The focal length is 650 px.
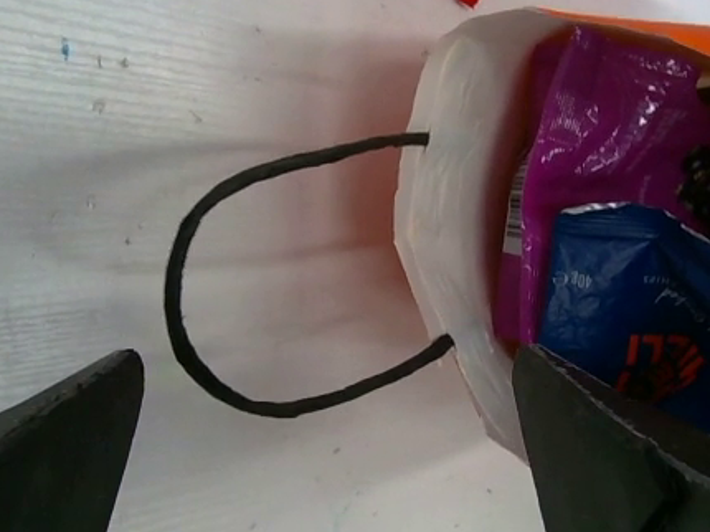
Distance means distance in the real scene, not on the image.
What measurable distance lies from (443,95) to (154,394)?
150 millimetres

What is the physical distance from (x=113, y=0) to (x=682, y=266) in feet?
0.691

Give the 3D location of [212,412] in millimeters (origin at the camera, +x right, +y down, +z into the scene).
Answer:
(-56, 57, 255)

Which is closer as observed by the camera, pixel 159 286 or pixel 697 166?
pixel 159 286

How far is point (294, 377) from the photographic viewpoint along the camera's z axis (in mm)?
280

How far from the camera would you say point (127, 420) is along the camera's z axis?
0.140m

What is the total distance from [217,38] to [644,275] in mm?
174

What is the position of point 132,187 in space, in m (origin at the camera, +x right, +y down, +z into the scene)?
(-0.075, -0.027, 0.217)

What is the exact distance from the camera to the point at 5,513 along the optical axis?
9.0 cm

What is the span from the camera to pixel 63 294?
0.687 feet

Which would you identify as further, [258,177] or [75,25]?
[258,177]

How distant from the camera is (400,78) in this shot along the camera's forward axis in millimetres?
285

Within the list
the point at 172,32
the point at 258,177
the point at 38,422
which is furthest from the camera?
the point at 258,177

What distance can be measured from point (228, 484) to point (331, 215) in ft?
0.392

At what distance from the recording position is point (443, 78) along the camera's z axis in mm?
221

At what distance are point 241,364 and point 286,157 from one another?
0.277 ft

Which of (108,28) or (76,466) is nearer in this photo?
(76,466)

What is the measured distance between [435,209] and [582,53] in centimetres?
7.8

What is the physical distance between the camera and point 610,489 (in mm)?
95

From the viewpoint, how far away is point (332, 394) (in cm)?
29.6

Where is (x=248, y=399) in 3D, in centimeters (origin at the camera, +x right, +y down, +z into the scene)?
(-4.4, 5.4, 26.5)

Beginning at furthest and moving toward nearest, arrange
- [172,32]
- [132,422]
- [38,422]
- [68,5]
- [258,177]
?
[258,177], [172,32], [68,5], [132,422], [38,422]

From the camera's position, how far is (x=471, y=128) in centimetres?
23.6
